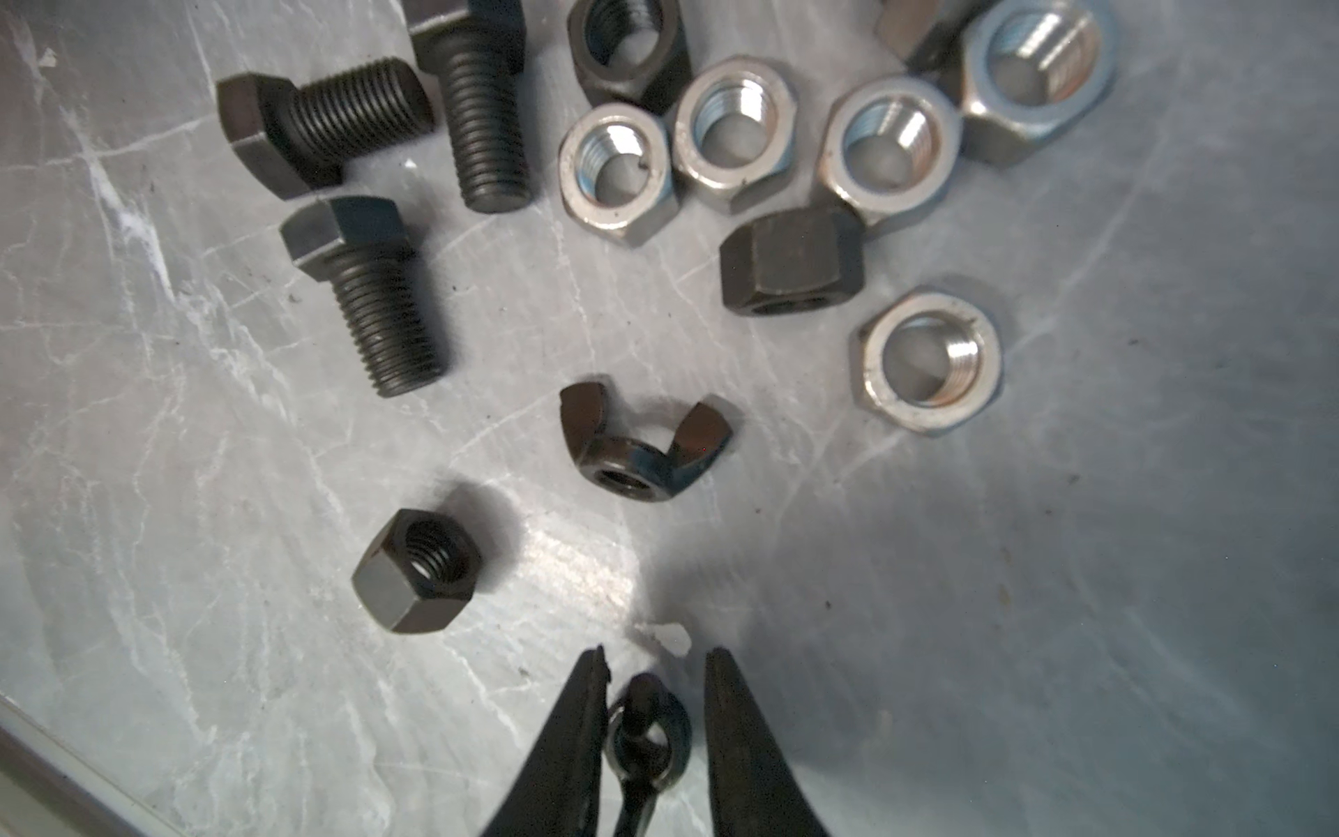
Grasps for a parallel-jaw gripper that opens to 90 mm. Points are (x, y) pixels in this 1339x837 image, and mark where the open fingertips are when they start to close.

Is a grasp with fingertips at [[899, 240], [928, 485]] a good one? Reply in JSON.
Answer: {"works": false, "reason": "blocked"}

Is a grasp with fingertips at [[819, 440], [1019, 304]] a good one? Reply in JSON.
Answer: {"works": true}

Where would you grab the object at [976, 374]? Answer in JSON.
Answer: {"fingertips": [[790, 483], [1039, 236]]}

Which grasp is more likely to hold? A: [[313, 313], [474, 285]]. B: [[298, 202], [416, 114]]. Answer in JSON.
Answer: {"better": "A", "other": "misses"}

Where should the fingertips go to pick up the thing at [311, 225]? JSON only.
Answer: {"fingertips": [[330, 335], [473, 278]]}

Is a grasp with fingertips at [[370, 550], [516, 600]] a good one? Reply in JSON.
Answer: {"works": true}

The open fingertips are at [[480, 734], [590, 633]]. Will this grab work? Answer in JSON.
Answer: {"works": false, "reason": "misses"}

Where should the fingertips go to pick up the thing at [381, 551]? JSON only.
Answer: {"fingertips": [[339, 494], [568, 593]]}

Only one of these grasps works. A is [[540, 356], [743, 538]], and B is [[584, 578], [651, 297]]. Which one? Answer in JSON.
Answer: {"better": "B", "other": "slips"}

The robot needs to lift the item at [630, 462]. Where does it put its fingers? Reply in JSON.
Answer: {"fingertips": [[627, 561], [654, 322]]}

